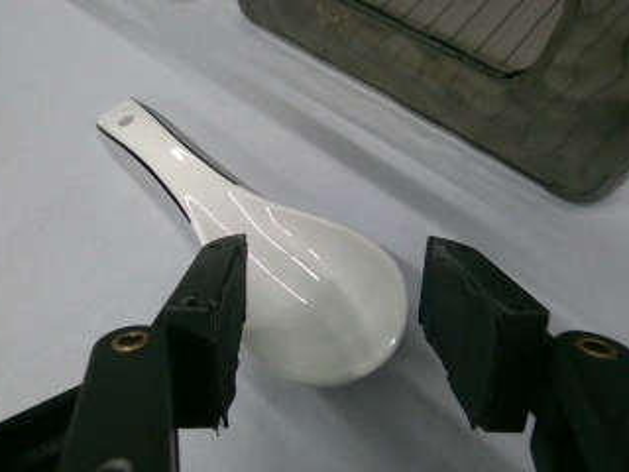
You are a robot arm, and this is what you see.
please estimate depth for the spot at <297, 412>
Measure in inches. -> I'd say 4.3 inches.
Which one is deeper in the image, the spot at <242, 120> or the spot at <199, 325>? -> The spot at <242, 120> sits farther back.
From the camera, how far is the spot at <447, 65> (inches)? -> About 4.7 inches from the camera.
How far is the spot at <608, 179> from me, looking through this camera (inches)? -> Approximately 4.6 inches.
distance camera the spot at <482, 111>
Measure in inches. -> Depth: 4.9 inches.
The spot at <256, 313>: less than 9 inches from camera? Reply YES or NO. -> YES
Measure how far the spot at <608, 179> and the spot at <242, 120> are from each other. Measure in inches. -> I get 4.4 inches.
